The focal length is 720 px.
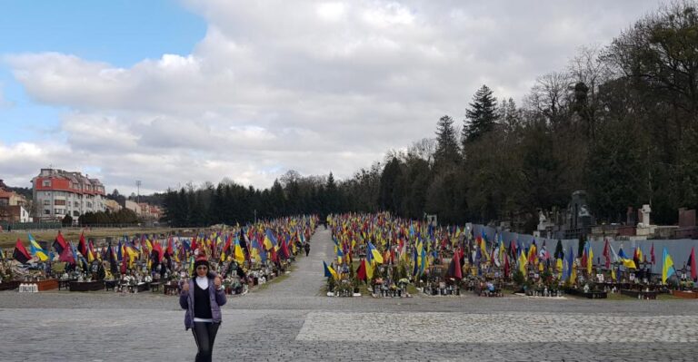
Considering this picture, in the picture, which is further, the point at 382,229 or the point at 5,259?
the point at 382,229

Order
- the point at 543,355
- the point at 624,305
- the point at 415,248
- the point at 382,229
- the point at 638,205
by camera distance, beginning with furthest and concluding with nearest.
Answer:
the point at 382,229
the point at 638,205
the point at 415,248
the point at 624,305
the point at 543,355

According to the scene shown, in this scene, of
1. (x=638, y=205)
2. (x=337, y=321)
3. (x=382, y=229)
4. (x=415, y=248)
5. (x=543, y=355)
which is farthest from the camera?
(x=382, y=229)

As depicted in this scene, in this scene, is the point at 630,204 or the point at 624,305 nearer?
the point at 624,305

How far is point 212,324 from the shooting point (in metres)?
8.70

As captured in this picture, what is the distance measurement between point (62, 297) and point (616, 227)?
35102 millimetres

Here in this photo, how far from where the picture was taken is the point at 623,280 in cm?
3203

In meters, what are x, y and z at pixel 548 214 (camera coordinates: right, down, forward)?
(18.84, 3.18, 68.00)

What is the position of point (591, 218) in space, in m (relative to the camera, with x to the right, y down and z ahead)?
(17.31, 2.66, 51.44)

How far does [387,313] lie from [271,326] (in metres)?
4.79

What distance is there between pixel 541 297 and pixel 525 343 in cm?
1589

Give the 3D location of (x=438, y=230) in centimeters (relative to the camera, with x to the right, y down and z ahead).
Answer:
(877, 490, 7050)

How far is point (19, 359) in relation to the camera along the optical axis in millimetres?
11938

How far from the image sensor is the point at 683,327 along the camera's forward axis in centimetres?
1655

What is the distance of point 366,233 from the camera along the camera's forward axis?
65688 mm

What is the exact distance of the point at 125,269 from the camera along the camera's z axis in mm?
35750

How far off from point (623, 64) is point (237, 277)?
3473 centimetres

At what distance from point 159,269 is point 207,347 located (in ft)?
97.7

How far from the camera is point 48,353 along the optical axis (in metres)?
12.6

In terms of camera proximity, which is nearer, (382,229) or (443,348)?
(443,348)

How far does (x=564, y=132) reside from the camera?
65062mm

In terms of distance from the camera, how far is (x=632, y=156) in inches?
1879

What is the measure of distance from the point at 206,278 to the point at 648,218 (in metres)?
39.8
